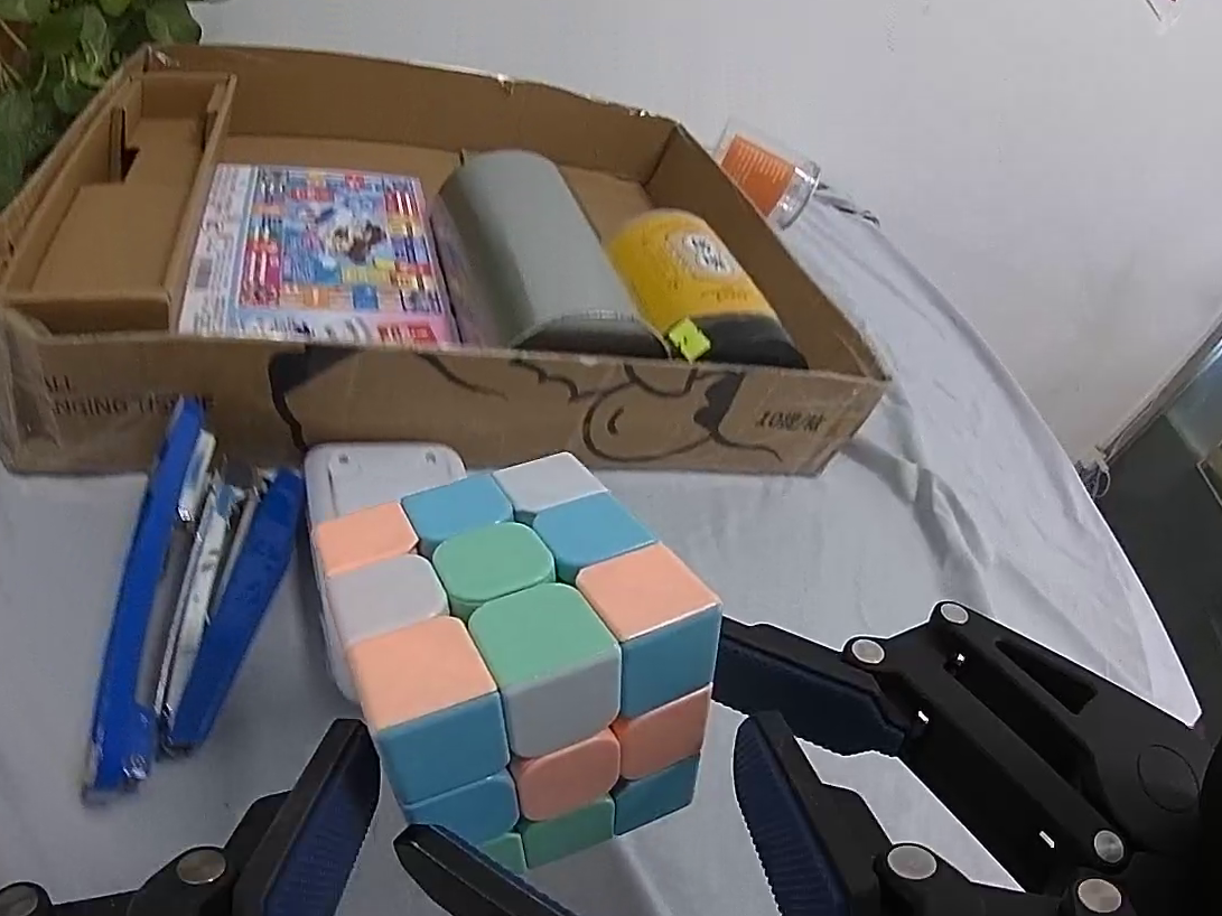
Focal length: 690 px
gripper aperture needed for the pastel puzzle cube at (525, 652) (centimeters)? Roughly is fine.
About 6 centimeters across.

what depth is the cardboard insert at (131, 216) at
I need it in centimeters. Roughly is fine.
Depth: 26 centimeters.

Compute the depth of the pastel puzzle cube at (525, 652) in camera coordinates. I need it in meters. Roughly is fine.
Somewhere near 0.10 meters.

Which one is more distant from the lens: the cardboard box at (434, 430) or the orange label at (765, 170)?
The more distant is the orange label.

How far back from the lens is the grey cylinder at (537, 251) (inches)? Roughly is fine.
11 inches.

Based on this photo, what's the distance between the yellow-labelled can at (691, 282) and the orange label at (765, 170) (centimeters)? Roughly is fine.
The distance is about 40 centimeters.

